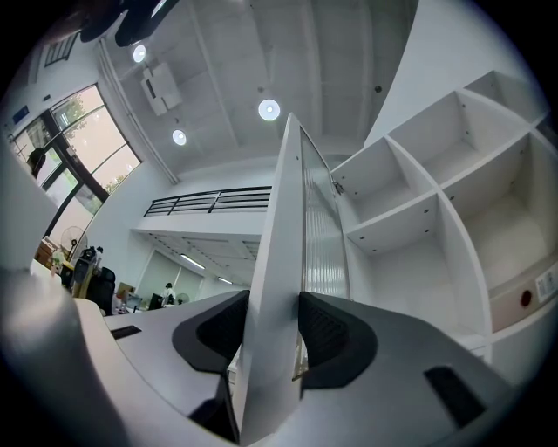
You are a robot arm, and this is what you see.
Okay, the spot at column 303, row 120 versus the spot at column 238, row 208: which one's closer to the camera?
spot at column 238, row 208
Of the spot at column 320, row 120 and the spot at column 166, row 191, which one is farther from the camera?
spot at column 166, row 191
What's the depth of the spot at column 252, row 168 in this frame (m)? A rough figure will do.
3.7
Distance of the spot at column 166, row 191 relative to the spot at column 357, row 120 (m)? A rough figure will do.
7.0
Given 1.3 meters, is the spot at column 358, row 127 nearer the camera than that?
no
